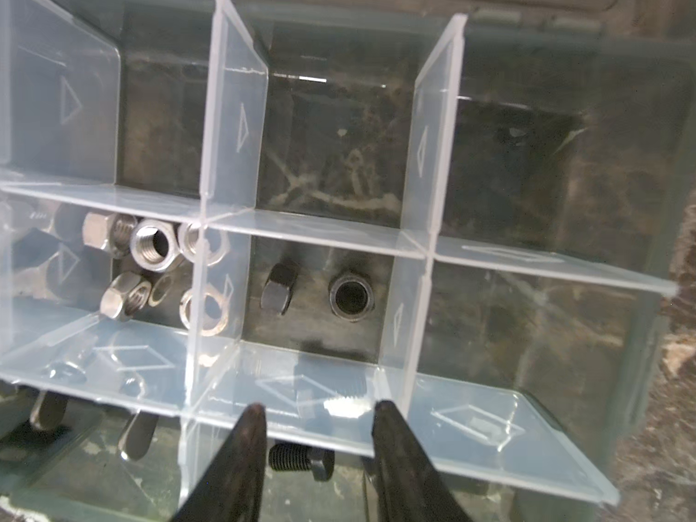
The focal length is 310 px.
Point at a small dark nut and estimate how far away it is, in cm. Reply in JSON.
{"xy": [282, 276], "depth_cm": 14.3}
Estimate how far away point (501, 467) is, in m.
0.10
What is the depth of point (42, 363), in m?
0.12
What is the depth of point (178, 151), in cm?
15.5
